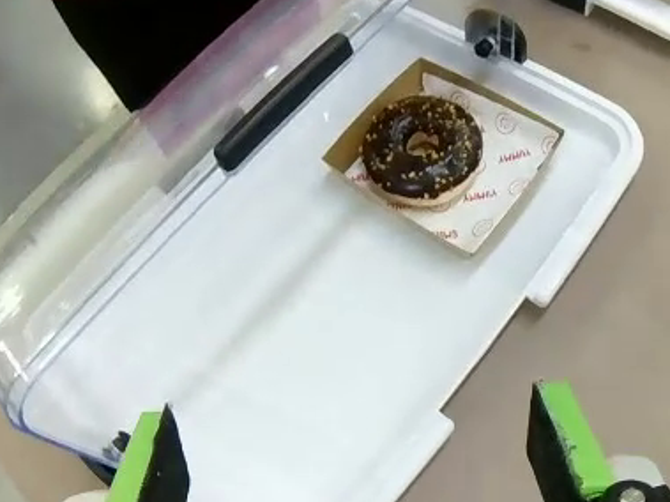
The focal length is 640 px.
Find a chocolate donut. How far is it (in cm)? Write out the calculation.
Position in the image: (421, 145)
Edges: (361, 151), (481, 151)
Span in the image = 481 − 361 = 120 px
True span ≈ 9.1 cm
Depth = focal length × true span / span in the image = 640 × 9.1 / 120 = 48.5 cm
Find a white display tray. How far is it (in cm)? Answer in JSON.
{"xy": [308, 331], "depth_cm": 45.6}
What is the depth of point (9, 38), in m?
2.194
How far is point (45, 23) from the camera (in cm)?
220.5
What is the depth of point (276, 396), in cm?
43.6
